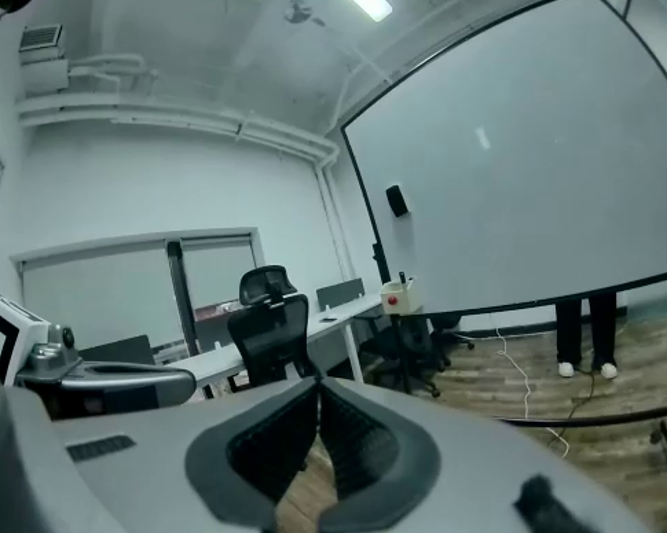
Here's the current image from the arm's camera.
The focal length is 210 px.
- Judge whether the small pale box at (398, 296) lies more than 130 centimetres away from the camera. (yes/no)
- no
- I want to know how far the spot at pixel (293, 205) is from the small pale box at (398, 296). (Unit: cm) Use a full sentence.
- The distance from the spot at pixel (293, 205) to the small pale box at (398, 296) is 216.5 centimetres.
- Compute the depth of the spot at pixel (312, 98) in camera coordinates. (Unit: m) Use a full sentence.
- The estimated depth of the spot at pixel (312, 98) from the camera is 2.534 metres.
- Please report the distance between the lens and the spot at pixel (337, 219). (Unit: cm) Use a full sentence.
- The spot at pixel (337, 219) has a depth from the camera of 298.4 centimetres.
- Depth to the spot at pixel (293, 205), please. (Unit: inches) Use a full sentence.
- Relative to the camera, the spot at pixel (293, 205) sits at a depth of 100.1 inches.
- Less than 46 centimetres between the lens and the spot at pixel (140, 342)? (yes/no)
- no
